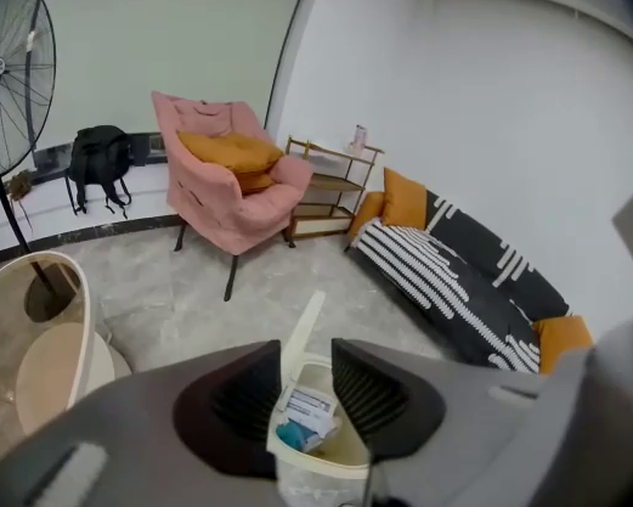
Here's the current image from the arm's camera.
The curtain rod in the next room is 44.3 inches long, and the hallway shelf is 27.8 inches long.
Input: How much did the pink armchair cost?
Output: I can't tell the armchair's price from the photo.
Input: In terms of distance to the camera, which is greater: the surface at (265, 270) or the surface at (378, 128)? Return JSON.
Output: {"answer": "surface at (378, 128)"}
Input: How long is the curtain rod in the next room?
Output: The curtain rod in the next room is 44.3 inches long.
Input: Tell me which of the surface at (402, 119) and the surface at (212, 150) is more distant from the lens. Return JSON.
Output: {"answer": "surface at (402, 119)"}
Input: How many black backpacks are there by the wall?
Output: Just one.
Input: As seen in the photo, which lies farther from the camera: the surface at (352, 186) or the pink armchair seen at (225, 187)? Return JSON.
Output: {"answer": "surface at (352, 186)"}
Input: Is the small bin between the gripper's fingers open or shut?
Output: The bin is open.
